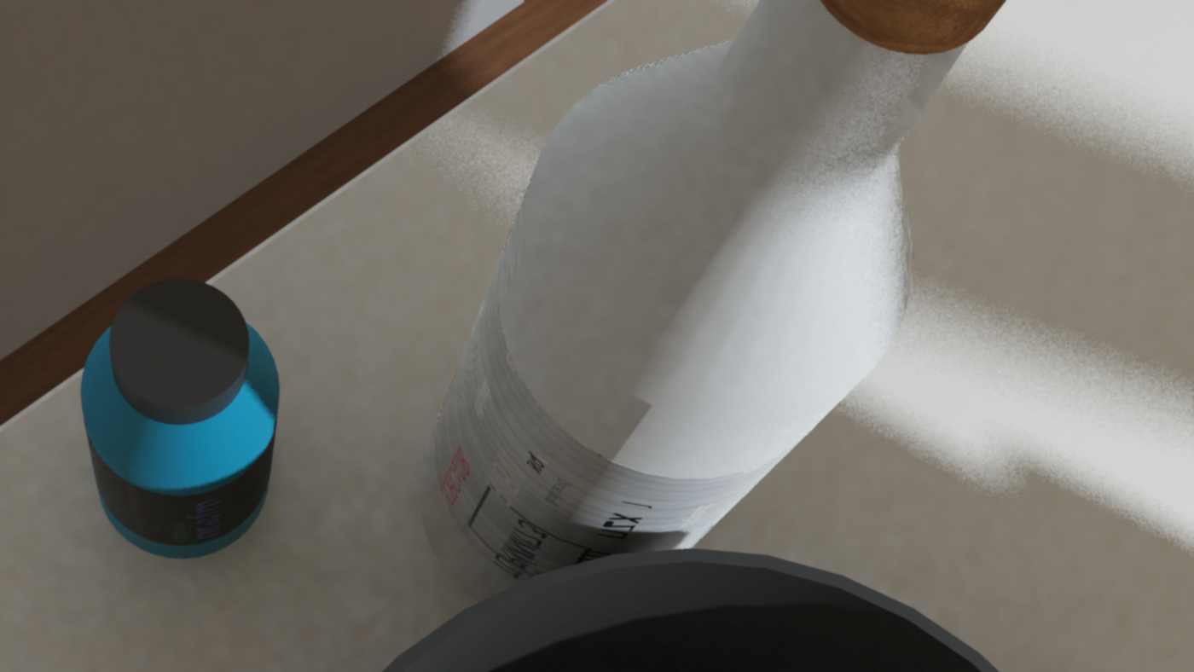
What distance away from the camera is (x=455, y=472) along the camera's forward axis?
0.45 metres

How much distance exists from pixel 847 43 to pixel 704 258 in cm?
6.2

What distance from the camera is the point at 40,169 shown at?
101.1cm

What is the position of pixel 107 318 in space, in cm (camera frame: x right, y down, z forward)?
(-32.4, -1.2, 122.1)

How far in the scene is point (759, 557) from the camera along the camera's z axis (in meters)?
0.41

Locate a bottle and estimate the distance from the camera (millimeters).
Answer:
[181,420], 407 millimeters

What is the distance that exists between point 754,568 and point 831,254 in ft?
0.38

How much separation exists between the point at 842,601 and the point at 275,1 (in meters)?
0.73

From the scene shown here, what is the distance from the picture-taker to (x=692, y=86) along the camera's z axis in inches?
12.12

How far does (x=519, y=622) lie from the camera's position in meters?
0.42

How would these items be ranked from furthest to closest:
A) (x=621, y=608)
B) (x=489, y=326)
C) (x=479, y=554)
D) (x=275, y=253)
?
(x=275, y=253), (x=479, y=554), (x=621, y=608), (x=489, y=326)

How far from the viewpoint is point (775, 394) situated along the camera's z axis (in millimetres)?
333

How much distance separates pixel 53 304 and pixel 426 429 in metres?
0.73

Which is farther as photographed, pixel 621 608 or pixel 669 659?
pixel 669 659

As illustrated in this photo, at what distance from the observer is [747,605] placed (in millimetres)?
433

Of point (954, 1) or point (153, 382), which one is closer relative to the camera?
point (954, 1)

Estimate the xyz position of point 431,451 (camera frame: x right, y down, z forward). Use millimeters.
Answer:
(-43, 30, 485)

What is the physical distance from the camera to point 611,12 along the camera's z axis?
58.0cm
